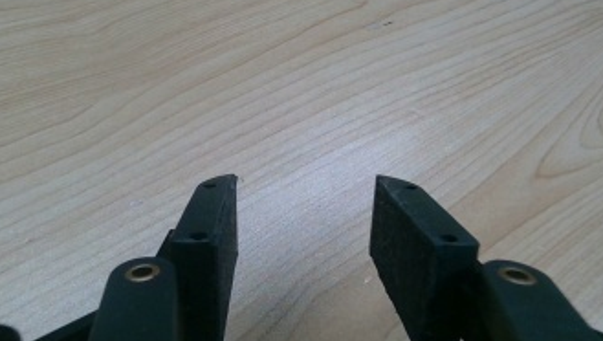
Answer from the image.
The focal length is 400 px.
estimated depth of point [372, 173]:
16.3 cm
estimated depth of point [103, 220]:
13.7 cm
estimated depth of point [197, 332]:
7.4 cm
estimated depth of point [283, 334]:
12.3 cm
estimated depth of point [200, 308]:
7.3 cm
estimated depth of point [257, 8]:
21.9 cm
